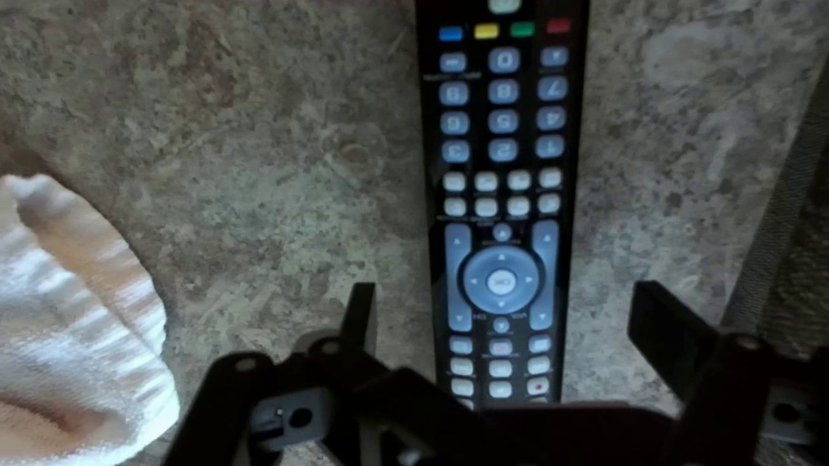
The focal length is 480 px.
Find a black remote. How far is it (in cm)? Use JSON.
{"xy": [502, 195], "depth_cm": 14.6}
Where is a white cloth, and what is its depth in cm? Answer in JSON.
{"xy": [85, 310], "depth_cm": 16.8}
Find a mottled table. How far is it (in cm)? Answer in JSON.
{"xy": [259, 162], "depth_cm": 17.2}
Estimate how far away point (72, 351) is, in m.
0.173
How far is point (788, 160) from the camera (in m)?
0.164
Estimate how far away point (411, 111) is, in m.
0.162
